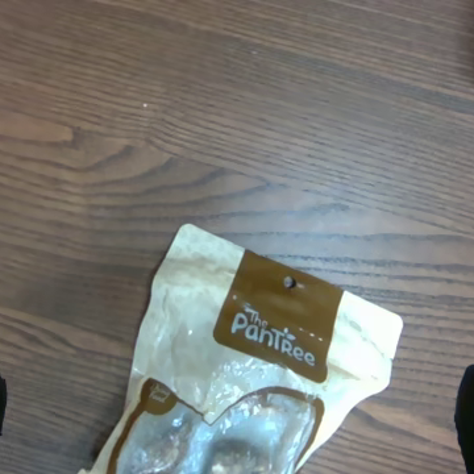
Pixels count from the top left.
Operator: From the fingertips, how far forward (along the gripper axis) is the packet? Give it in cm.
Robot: 13.6 centimeters.
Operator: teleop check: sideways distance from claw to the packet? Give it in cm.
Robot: Right by 2.4 centimeters.
